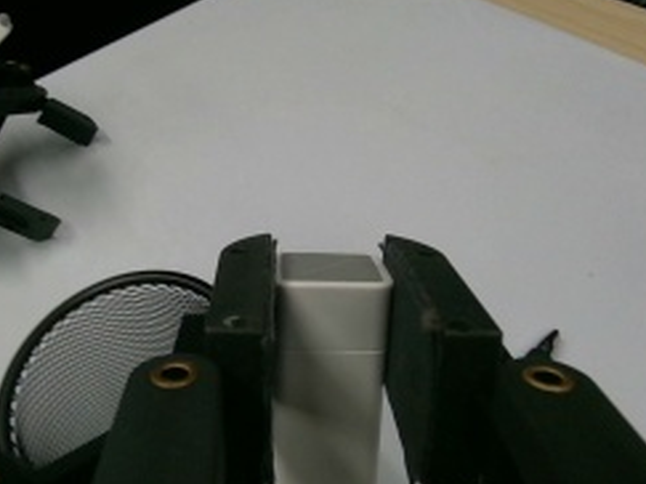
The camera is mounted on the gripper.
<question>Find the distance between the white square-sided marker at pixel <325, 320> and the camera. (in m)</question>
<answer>0.097m</answer>
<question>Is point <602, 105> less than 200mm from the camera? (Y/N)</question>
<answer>N</answer>
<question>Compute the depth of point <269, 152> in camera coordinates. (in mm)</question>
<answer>399mm</answer>
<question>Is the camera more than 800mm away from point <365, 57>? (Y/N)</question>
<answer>N</answer>
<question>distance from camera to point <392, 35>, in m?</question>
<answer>0.475m</answer>
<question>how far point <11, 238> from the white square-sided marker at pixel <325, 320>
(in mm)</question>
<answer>345mm</answer>
